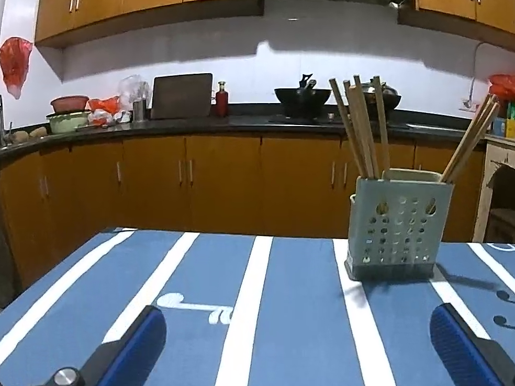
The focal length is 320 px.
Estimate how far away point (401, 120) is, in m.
2.03
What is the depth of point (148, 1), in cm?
142.9
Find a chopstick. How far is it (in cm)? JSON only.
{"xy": [339, 99], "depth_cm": 33.5}
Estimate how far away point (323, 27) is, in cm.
184.0
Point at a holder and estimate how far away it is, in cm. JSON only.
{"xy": [400, 210], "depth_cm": 40.7}
